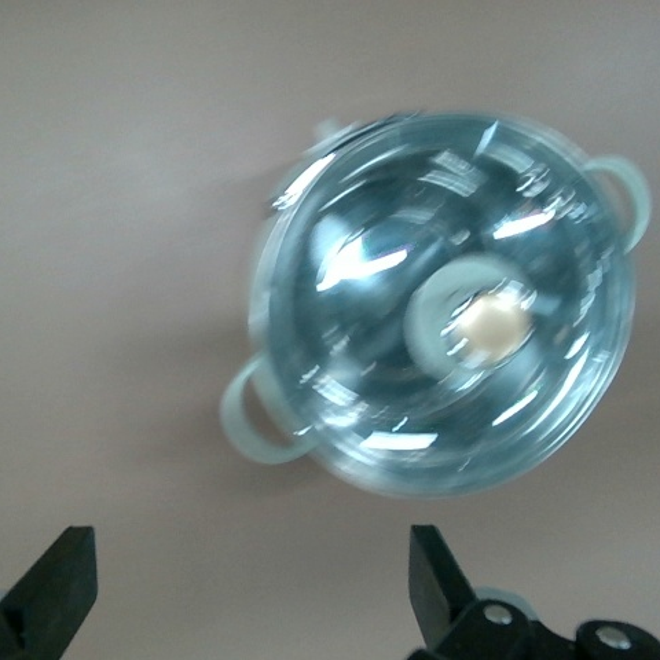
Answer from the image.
To aim the arm at the lid, jog it 0.106 metres right and 0.062 metres up.
Along the gripper's pointing direction, the lid lies ahead of the fingertips by 0.176 metres.
